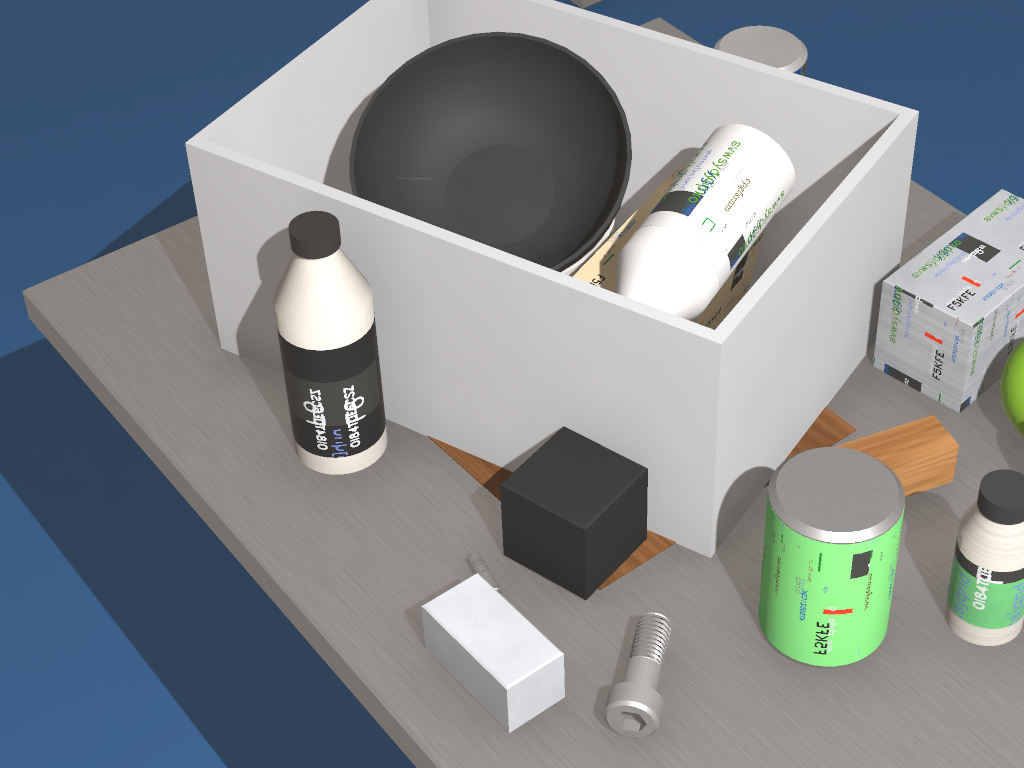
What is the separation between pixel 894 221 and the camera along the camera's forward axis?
49.49 inches

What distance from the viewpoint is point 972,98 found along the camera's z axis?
2641 mm

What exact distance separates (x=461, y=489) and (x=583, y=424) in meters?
0.104

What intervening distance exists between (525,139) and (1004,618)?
453 mm

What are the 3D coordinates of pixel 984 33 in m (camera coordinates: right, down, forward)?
(0.670, -0.497, 2.761)

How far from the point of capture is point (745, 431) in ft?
3.764

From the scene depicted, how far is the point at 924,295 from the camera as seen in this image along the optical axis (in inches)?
48.61

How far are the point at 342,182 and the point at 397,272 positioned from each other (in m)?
0.217

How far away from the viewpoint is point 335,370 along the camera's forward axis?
1.180m

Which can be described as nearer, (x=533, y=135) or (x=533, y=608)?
(x=533, y=608)

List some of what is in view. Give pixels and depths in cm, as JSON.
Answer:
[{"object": "bolt", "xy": [640, 680], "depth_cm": 107.3}, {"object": "bowl", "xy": [498, 146], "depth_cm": 131.3}]

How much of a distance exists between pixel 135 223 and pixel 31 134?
0.886 feet

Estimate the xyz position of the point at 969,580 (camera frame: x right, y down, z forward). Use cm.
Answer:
(25.6, 11.0, 108.9)

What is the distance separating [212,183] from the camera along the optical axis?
123.0cm

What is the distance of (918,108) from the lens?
262.7 cm

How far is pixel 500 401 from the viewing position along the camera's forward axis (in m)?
1.198

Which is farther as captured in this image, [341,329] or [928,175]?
[928,175]

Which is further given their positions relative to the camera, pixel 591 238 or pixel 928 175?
pixel 928 175
